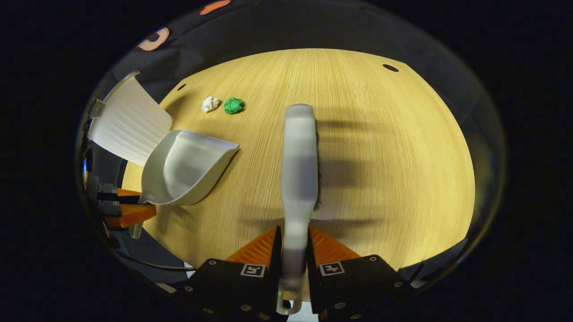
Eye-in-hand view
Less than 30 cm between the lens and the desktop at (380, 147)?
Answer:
yep
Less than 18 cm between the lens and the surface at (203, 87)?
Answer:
nope
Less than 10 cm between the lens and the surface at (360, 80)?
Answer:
nope
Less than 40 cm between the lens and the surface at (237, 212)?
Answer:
yep
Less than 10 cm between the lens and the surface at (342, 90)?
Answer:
nope
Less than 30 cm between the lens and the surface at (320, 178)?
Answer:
yep
